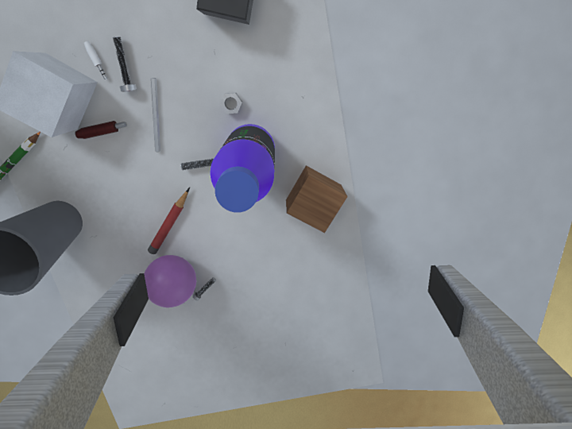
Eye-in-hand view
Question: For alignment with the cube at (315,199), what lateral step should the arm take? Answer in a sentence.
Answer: Measured left/right from the fingertips, the cube at (315,199) sits 3.1 centimeters right.

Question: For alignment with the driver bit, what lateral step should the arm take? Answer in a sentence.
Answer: Measured left/right from the fingertips, the driver bit sits 12.8 centimeters left.

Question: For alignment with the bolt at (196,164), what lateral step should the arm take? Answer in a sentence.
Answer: Measured left/right from the fingertips, the bolt at (196,164) sits 9.0 centimeters left.

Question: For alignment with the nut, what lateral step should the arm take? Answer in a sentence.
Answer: Measured left/right from the fingertips, the nut sits 5.7 centimeters left.

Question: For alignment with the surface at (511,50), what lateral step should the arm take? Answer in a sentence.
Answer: Measured left/right from the fingertips, the surface at (511,50) sits 22.5 centimeters right.

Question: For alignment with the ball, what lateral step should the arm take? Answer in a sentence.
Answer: Measured left/right from the fingertips, the ball sits 11.7 centimeters left.

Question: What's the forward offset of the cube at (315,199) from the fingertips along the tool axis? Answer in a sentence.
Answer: The forward offset of the cube at (315,199) from the gripper's fingertips along the gripper's pointing direction is 25.9 centimeters.

